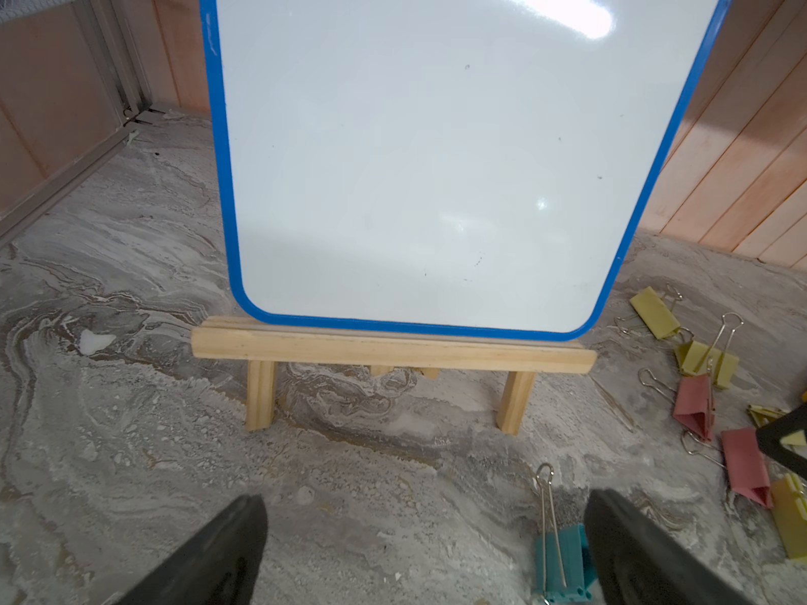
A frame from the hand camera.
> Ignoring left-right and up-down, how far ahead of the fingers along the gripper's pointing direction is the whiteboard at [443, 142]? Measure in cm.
10.4 cm
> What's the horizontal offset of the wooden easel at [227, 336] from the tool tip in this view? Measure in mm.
Left by 97 mm
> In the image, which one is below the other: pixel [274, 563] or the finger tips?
Pixel [274, 563]
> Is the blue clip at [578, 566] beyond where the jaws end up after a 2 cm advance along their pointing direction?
Yes
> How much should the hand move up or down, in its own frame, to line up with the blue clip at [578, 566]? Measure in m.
Down by 0.102 m
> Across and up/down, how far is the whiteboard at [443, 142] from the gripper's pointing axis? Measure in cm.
Right by 0.7 cm, up by 8.2 cm
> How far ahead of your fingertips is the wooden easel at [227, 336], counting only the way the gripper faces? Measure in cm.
8.1 cm
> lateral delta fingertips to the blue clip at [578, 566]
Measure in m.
Right by 0.078 m
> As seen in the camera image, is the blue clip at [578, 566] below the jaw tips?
Yes
